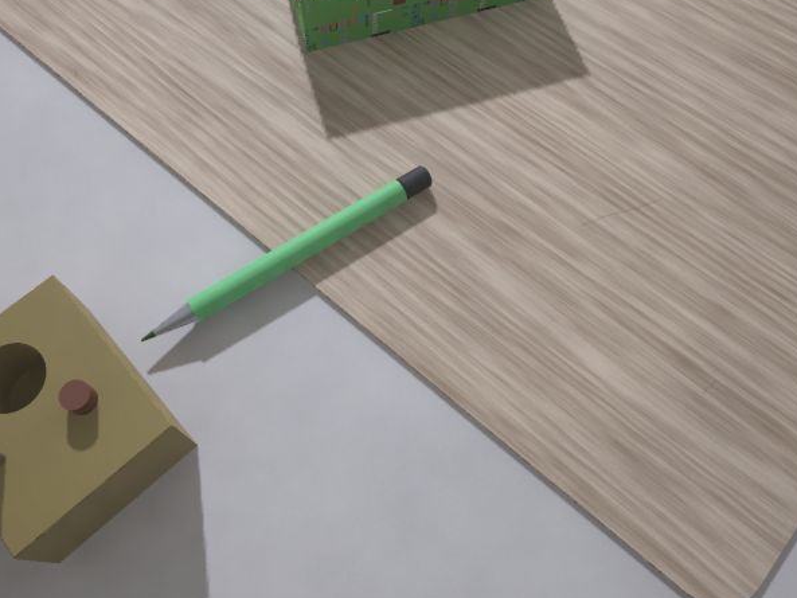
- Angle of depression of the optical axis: 68°
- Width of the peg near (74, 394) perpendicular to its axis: 1.0 cm
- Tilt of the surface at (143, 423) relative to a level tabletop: 0°
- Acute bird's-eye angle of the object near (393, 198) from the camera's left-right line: 34°
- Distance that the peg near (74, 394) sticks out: 0.7 cm
